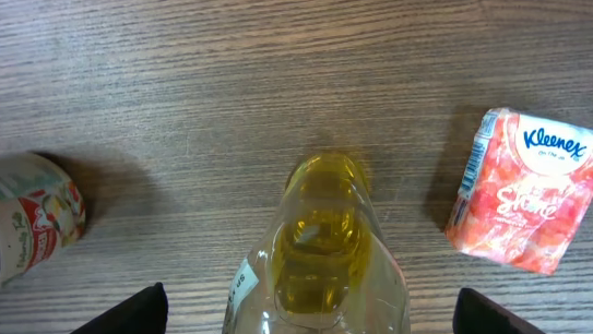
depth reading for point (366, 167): 19.6 centimetres.
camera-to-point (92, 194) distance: 21.7 centimetres.
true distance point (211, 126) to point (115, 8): 8.0 centimetres.
